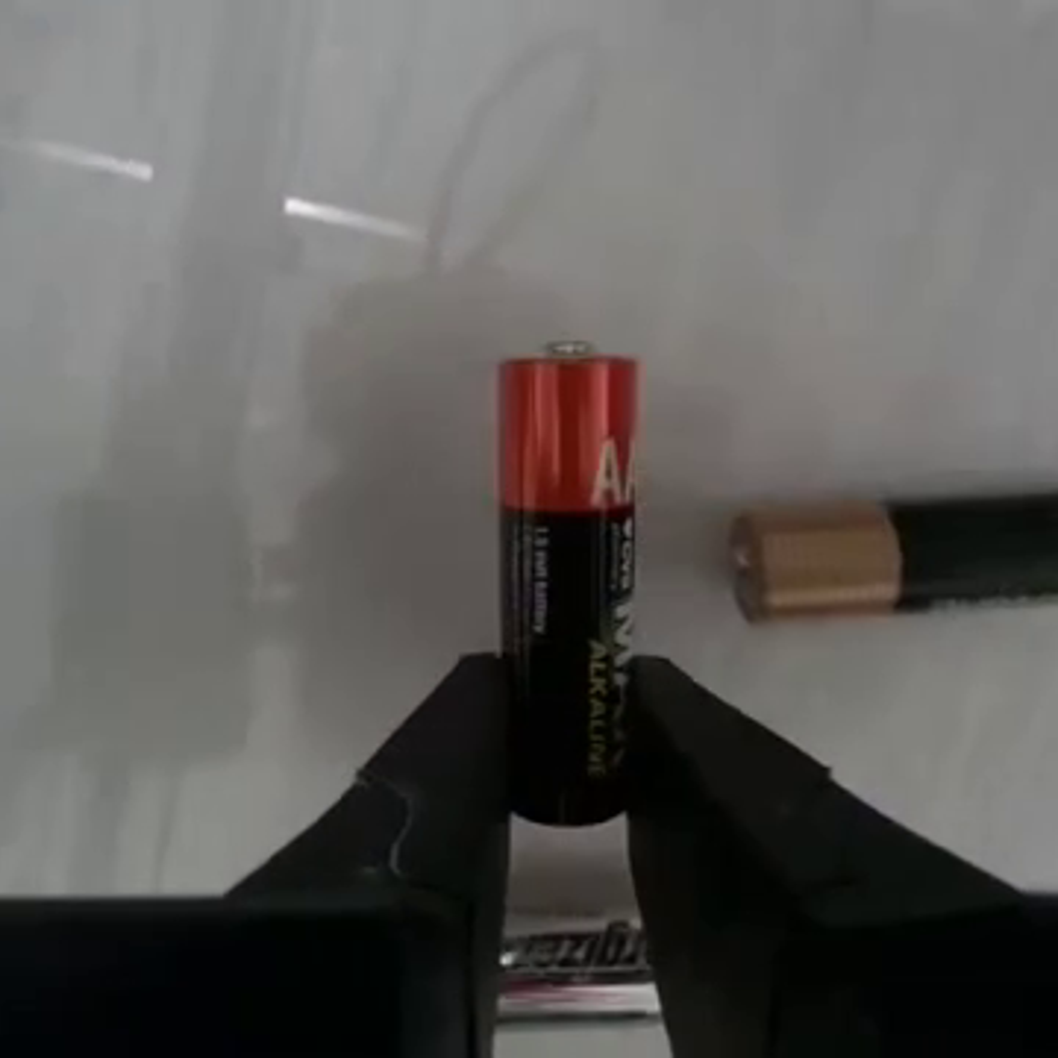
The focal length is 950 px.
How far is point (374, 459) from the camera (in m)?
0.117
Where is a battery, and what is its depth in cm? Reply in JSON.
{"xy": [565, 392], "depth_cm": 9.3}
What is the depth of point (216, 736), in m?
0.122
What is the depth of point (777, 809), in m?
0.068
